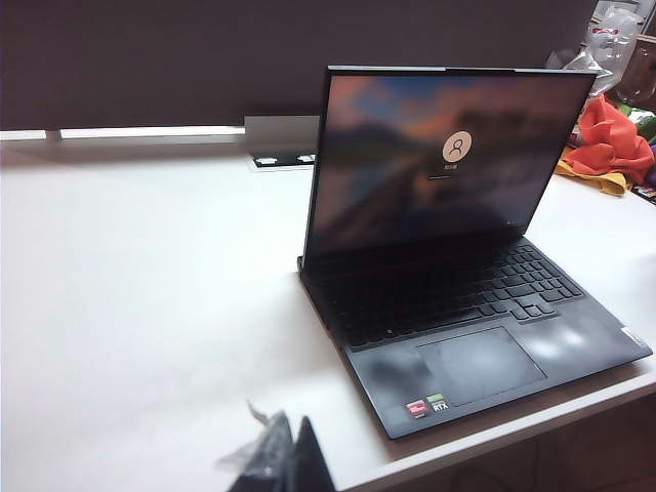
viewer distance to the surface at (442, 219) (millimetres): 620
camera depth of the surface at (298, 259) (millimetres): 601
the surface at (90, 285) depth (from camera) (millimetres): 537
